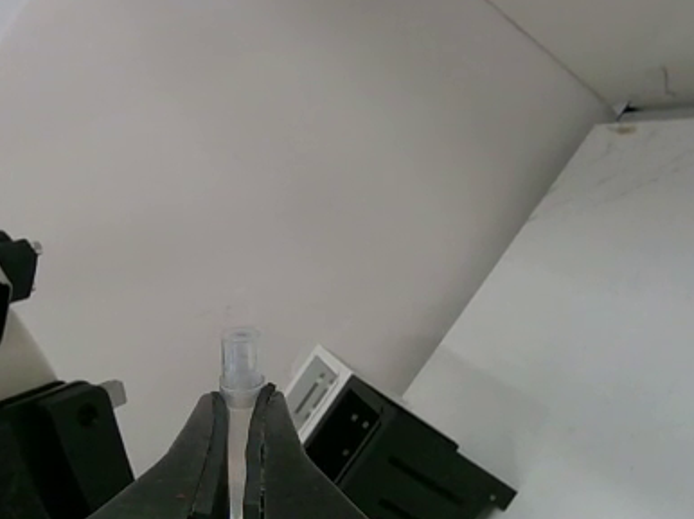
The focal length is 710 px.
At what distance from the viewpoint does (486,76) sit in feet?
2.675

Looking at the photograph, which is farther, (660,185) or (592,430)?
(660,185)

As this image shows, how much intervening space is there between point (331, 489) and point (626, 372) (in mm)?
514

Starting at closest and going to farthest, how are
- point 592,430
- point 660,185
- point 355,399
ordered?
point 592,430 < point 355,399 < point 660,185

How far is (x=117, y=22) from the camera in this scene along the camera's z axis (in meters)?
0.707

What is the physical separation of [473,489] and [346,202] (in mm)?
354

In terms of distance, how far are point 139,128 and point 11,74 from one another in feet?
0.438

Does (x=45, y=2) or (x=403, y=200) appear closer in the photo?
(x=45, y=2)

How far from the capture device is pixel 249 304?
2.544 feet

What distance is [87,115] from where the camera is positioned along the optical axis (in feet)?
2.323

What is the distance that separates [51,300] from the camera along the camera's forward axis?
0.718 m

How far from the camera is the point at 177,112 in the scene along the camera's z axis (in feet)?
2.400

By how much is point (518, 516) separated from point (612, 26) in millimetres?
460

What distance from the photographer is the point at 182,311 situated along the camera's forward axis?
757 mm

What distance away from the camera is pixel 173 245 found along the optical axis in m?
0.746

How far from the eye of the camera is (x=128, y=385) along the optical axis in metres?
0.750

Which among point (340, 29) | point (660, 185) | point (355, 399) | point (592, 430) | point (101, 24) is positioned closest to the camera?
point (592, 430)

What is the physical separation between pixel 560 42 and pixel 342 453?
1.609 ft

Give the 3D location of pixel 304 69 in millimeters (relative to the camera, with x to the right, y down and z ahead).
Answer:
(-46, -199, 762)

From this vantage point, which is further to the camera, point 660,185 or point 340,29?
point 340,29

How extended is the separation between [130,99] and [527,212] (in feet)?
1.507

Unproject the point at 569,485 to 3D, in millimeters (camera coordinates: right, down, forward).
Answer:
(162, 167, 528)

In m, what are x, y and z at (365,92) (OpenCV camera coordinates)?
(0.018, -0.178, 0.782)
